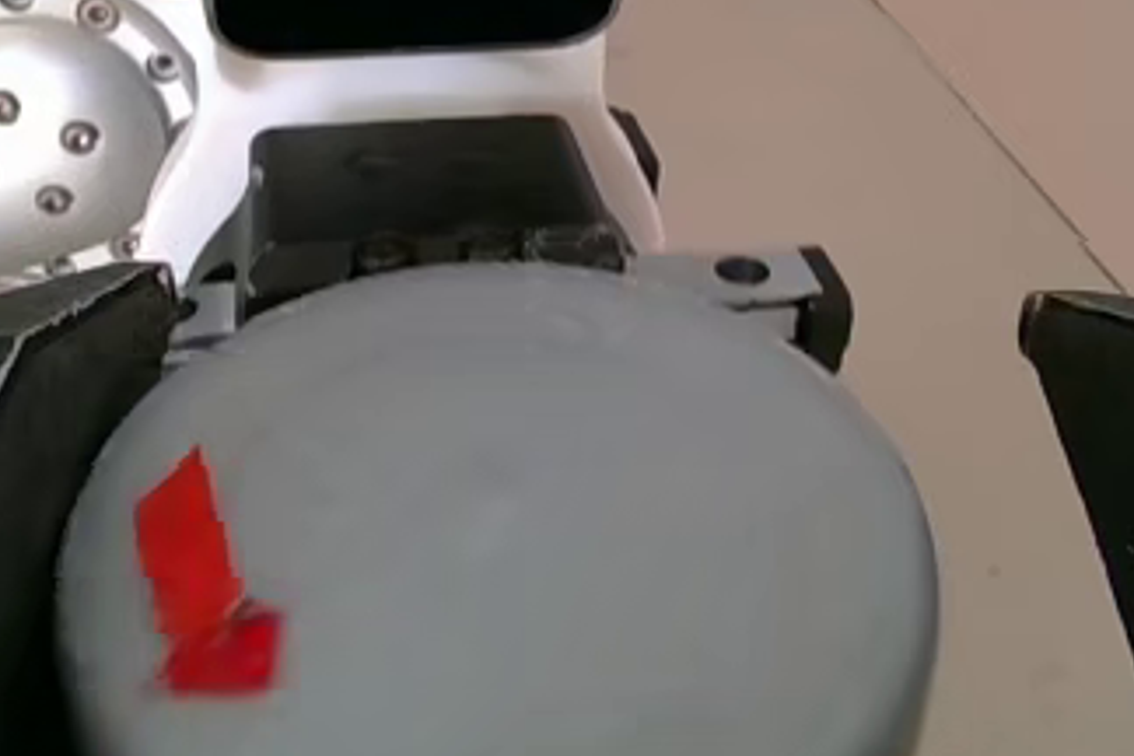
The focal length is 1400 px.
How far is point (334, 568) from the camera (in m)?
0.071
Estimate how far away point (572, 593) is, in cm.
7.0
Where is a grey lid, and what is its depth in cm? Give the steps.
Pixel: (509, 568)
Edges: (66, 552), (935, 616)
Size in the image = √((935 - 66)² + (616 - 552)²) = 871 px
Real size ≈ 4.6 cm
Depth = focal length · real size / size in the image = 1400 · 4.6 / 871 = 7.4 cm
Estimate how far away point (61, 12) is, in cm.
20.8
